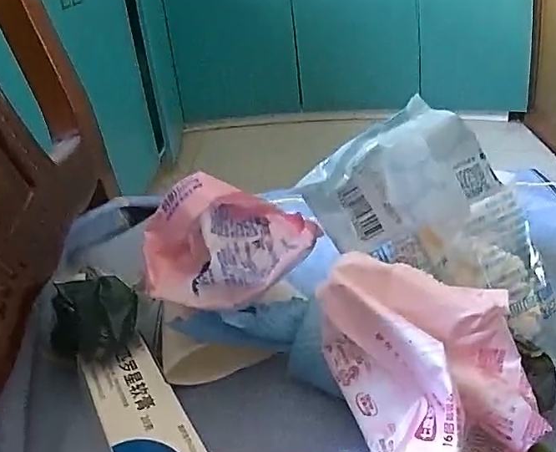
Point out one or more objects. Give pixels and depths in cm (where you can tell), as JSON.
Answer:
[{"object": "long white box", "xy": [152, 429], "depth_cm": 21.9}, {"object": "dark green wad", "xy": [93, 311], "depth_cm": 25.5}, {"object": "clear printed bag", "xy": [405, 181]}]

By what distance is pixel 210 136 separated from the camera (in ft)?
5.861

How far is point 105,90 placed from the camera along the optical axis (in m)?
1.140

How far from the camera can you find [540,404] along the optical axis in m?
0.198

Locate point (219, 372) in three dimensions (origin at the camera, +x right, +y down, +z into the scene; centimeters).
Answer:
(-3.2, 7.8, 26.9)

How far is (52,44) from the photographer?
1.157 feet

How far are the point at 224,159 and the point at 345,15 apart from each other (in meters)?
0.645

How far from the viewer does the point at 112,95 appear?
3.868ft

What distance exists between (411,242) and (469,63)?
168.9 cm

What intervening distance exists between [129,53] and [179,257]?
1.225m

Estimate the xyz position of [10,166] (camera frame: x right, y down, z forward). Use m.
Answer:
(-0.155, -0.042, 0.272)

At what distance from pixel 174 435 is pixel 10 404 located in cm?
8.3

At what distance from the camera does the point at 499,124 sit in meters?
1.770

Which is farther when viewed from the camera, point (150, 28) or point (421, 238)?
point (150, 28)

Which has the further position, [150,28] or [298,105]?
[298,105]

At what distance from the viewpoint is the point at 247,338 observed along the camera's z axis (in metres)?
0.258

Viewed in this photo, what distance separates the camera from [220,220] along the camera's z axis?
0.241m

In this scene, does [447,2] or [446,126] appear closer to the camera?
[446,126]
